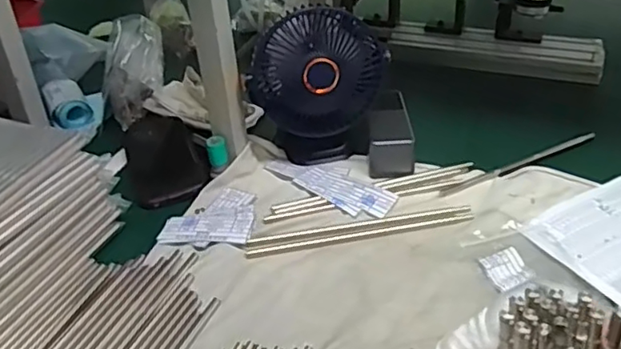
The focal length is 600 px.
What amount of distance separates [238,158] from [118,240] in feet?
0.526

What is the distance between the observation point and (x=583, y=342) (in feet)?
0.783

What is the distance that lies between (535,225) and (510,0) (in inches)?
17.63

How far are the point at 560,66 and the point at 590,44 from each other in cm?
7.3

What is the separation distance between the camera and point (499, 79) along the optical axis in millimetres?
1014

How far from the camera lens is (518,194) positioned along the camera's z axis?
652 millimetres

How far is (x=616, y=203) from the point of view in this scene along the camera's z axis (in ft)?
2.074

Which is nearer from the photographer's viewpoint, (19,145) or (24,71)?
(19,145)

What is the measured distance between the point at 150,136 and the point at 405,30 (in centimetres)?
44.8

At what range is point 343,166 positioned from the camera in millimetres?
732

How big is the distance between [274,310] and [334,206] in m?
0.152

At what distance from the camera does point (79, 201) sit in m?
0.599

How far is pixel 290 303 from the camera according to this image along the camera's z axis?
0.561 metres

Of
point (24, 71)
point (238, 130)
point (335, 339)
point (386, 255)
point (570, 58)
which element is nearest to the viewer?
point (335, 339)

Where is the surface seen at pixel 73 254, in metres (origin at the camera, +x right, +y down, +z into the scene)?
(-0.231, 0.077, 0.611)

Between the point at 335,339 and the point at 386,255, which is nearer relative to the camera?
the point at 335,339

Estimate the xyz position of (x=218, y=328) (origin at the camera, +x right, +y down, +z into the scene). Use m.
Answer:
(-0.080, 0.133, 0.547)

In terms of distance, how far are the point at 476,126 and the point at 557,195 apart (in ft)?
1.452

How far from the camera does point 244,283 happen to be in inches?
23.05

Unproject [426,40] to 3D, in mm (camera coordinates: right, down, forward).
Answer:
(194, -225, 978)

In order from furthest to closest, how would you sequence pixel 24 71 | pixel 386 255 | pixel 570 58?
pixel 570 58 > pixel 24 71 > pixel 386 255

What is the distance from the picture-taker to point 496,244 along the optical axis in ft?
1.968
